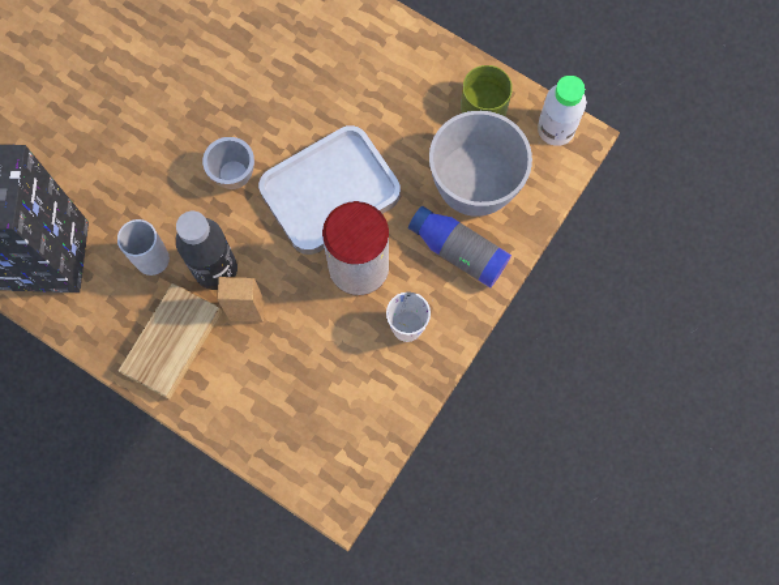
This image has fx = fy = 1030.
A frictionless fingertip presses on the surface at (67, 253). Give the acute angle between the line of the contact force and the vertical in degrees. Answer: approx. 90 degrees
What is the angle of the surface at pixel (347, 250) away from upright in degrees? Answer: approx. 89 degrees
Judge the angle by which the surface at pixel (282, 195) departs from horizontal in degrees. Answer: approx. 0 degrees
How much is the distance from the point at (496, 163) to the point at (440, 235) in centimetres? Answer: approx. 12 cm
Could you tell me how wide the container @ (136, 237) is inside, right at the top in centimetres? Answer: approx. 4 cm
